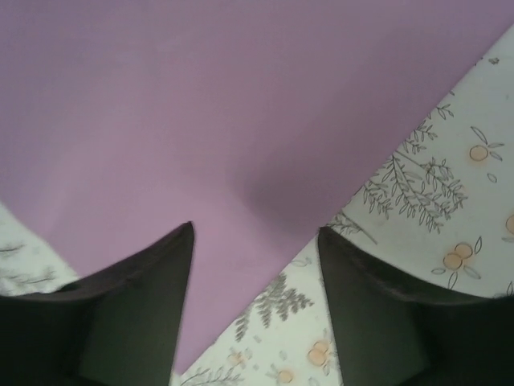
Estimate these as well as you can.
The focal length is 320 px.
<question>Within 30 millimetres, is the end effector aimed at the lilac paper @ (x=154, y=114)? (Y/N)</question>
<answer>N.</answer>
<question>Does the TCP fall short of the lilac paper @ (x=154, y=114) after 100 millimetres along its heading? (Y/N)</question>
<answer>N.</answer>
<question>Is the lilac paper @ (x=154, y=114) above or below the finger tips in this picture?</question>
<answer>Above.</answer>
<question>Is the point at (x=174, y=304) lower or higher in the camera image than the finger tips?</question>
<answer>Lower.</answer>
